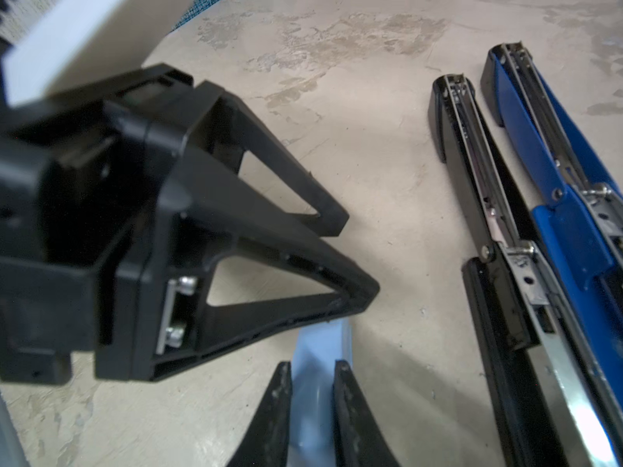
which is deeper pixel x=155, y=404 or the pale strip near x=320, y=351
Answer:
Pixel x=155, y=404.
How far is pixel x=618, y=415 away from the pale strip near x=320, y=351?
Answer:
About 100 millimeters.
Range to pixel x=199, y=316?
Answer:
About 81 millimeters.
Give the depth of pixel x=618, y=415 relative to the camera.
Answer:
About 86 millimeters.
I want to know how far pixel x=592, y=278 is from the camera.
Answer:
About 121 millimeters.
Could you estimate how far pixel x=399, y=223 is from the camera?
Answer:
About 172 millimeters.
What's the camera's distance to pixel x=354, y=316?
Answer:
About 148 millimeters.
